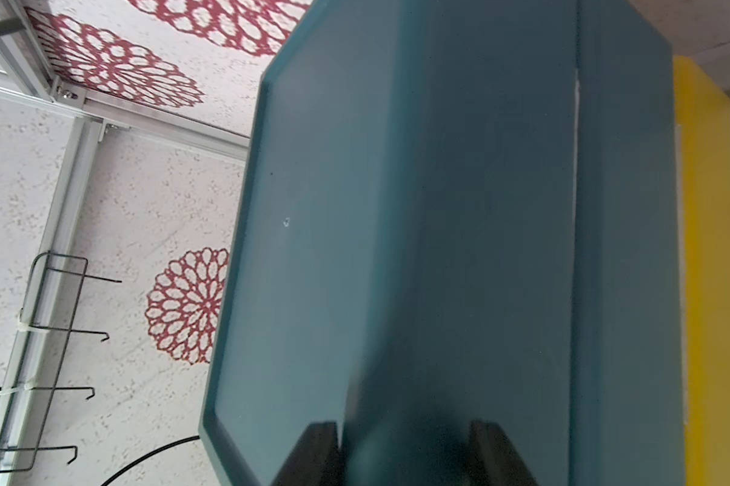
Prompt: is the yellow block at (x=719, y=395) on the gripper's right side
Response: Yes

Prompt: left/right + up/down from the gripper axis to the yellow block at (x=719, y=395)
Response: 0.14 meters to the right / 0.06 meters down

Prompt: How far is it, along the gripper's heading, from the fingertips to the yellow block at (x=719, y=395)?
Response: 0.06 meters

